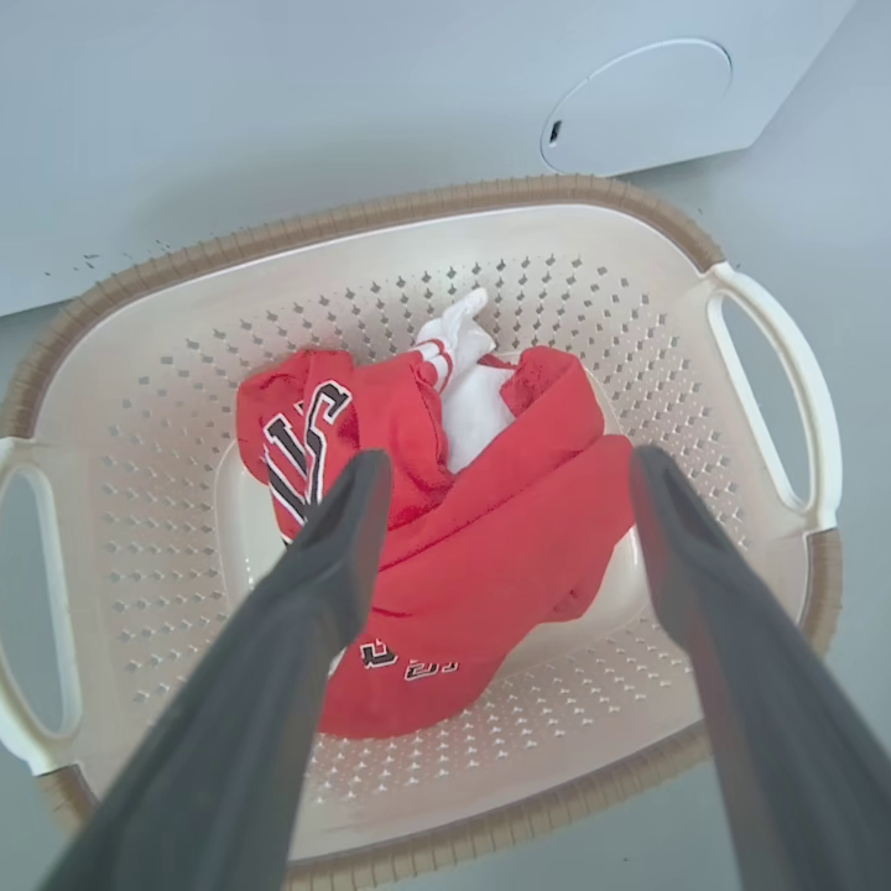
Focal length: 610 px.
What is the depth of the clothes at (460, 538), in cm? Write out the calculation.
Actual size ≈ 16.0 cm
Opposite edges: (397, 355), (503, 663)
Size in the image = √((503 - 397)² + (663 - 355)²) = 326 px
Distance from the camera = focal length · actual size / size in the image = 610 · 16.0 / 326 = 29.9 cm
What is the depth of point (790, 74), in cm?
35.3
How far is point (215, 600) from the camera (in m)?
0.34
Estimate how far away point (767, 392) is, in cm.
41.3
